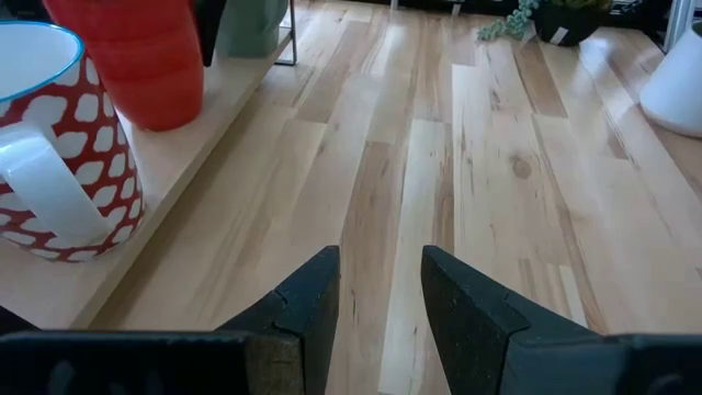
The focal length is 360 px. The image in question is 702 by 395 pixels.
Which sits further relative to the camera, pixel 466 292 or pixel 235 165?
pixel 235 165

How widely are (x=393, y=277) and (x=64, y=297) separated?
19.3cm

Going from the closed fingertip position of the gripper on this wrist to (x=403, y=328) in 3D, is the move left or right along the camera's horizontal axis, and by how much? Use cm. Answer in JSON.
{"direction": "right", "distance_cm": 2.2}

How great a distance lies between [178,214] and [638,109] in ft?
1.685

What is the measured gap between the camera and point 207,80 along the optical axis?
1.134 feet

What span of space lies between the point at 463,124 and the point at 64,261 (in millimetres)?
358

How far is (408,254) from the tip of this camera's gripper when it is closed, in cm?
16.2

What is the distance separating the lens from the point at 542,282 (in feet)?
0.833

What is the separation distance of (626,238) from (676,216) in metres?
0.062

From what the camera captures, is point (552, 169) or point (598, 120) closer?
point (552, 169)

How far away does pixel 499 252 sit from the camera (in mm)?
271

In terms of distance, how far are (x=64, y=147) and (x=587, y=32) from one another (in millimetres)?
630

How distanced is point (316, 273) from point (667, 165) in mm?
420

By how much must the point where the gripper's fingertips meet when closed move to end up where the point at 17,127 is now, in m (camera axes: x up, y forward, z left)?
(0.047, 0.024, 0.138)

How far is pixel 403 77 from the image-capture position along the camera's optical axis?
45.2 cm

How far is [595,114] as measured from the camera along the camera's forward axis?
40.9 centimetres

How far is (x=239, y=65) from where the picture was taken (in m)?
0.369

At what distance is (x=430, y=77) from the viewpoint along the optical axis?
456 mm

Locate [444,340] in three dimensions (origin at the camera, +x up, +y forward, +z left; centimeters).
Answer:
(-3.5, 8.8, -2.3)

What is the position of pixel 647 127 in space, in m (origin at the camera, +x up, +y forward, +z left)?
(0.081, 0.392, -0.328)

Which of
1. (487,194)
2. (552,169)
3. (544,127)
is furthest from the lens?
(544,127)

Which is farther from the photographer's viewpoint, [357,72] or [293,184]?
[357,72]

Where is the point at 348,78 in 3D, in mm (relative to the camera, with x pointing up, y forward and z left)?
(154, 447, 7)

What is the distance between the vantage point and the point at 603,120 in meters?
0.400

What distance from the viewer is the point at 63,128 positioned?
148 mm

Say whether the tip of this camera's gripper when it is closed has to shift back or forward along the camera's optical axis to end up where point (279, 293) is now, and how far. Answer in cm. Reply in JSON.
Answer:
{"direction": "back", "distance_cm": 3.6}

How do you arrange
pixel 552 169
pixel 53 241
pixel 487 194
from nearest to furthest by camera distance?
pixel 53 241 < pixel 487 194 < pixel 552 169
